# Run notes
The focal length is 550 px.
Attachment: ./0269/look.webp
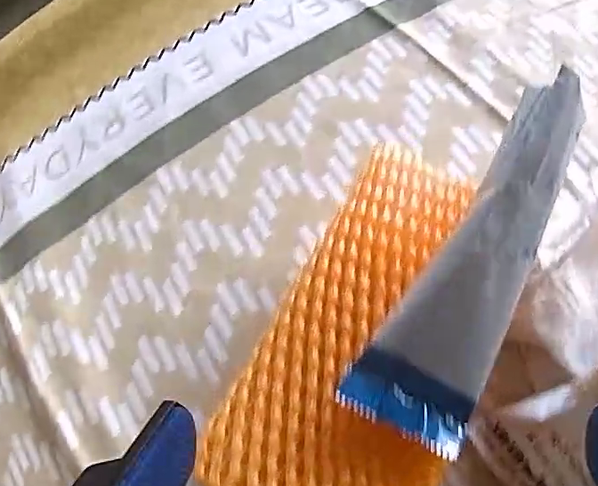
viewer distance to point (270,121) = 26 cm
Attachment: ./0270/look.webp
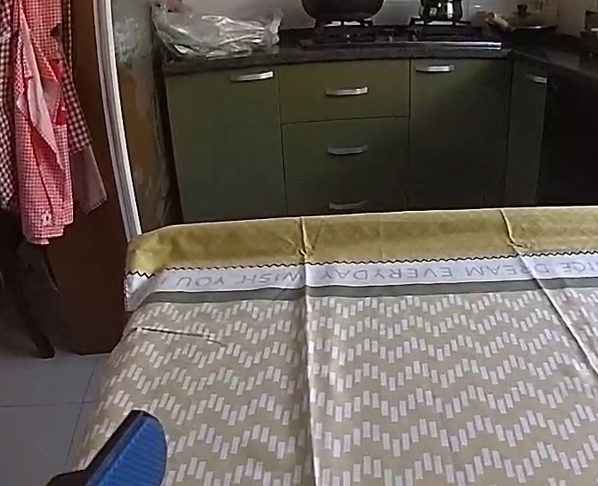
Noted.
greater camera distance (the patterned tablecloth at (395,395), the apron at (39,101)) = the apron
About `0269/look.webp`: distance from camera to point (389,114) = 25 cm
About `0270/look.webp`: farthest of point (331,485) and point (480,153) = point (480,153)
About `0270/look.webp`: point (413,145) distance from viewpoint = 200 cm
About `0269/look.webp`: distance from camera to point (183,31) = 30 cm
